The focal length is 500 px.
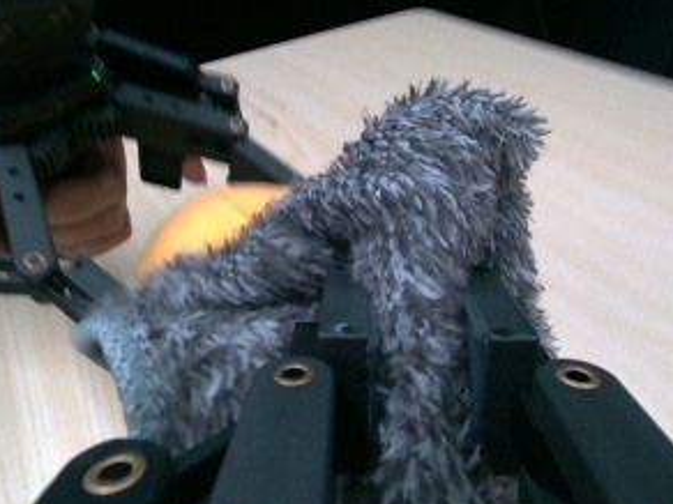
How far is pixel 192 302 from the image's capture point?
0.340ft

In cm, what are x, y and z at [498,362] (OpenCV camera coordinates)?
(2.4, 1.6, 7.3)

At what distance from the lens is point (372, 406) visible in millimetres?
77

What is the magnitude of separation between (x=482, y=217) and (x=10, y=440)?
0.791 feet

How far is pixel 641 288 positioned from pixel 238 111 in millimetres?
232

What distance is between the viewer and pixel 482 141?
9.6 cm

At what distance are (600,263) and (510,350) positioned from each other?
253 mm

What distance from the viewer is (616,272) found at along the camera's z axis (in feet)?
0.926

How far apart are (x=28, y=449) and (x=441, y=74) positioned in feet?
1.552

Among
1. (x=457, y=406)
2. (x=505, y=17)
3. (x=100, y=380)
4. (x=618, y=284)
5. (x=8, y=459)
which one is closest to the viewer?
(x=457, y=406)

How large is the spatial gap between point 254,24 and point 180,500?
820 millimetres

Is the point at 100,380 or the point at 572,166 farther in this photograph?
the point at 572,166

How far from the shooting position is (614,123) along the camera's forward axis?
0.420 metres

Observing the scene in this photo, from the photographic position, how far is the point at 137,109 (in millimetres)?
189

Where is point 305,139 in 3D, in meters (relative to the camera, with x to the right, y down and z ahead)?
(-0.026, -0.097, 0.432)

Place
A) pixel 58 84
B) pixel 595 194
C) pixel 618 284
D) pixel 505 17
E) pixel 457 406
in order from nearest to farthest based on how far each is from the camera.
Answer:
1. pixel 457 406
2. pixel 58 84
3. pixel 618 284
4. pixel 595 194
5. pixel 505 17

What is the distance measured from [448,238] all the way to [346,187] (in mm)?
21

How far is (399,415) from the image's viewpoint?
3.04 inches

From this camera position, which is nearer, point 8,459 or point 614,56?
point 8,459

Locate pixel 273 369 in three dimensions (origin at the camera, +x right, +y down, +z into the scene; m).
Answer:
(-0.009, 0.016, 0.070)

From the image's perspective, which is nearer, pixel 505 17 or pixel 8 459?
pixel 8 459

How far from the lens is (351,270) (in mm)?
92

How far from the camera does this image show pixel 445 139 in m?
0.094
